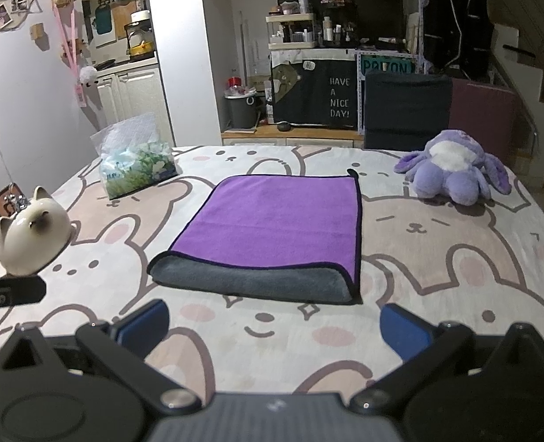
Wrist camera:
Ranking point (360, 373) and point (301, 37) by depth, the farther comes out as point (301, 37).
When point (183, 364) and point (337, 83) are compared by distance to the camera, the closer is point (183, 364).
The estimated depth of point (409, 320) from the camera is 4.3 inches.
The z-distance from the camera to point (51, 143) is 41.1 inches.
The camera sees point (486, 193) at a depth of 20.8 inches.
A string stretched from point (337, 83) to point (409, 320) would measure 89.7 inches.
